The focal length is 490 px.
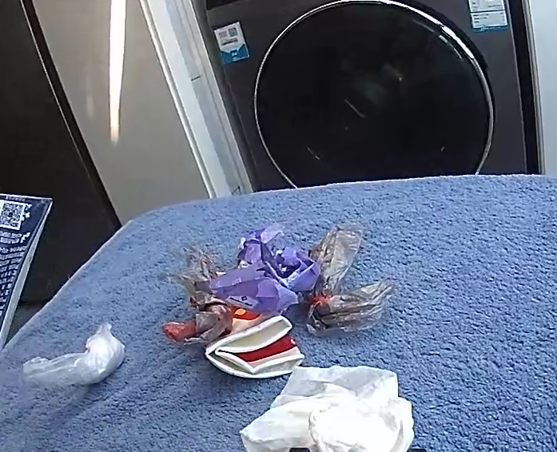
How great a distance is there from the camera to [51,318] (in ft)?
1.737

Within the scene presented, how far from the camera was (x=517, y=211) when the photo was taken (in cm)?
41.2

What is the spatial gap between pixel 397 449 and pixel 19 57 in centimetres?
142.8

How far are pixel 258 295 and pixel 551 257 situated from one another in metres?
0.223

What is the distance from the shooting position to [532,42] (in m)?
0.789

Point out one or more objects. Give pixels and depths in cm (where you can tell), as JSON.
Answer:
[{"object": "crumpled white tissue", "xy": [357, 447], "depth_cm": 10.0}, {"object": "red-and-white packet", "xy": [257, 355], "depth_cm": 32.8}, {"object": "twisted clear plastic scrap", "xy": [77, 363]}, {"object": "dark washing machine", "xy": [373, 64], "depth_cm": 88.6}]

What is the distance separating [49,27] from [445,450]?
48.28 inches

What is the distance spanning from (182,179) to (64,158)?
17.09 inches

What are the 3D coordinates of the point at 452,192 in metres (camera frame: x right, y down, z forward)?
(0.173, -0.038, 0.476)

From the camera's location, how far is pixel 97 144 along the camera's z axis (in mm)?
1183

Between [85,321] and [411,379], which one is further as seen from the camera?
[85,321]

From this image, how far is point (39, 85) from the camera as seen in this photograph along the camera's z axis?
1207 millimetres

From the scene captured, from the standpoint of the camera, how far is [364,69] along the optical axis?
899mm

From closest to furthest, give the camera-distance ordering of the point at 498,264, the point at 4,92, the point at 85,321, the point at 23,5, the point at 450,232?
the point at 498,264 < the point at 450,232 < the point at 85,321 < the point at 23,5 < the point at 4,92

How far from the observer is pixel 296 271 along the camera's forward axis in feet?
1.158

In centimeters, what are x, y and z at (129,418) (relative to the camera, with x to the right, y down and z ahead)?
(-11.4, 13.6, 33.4)

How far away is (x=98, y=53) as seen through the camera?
1.041 meters

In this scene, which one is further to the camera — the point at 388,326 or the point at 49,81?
the point at 49,81
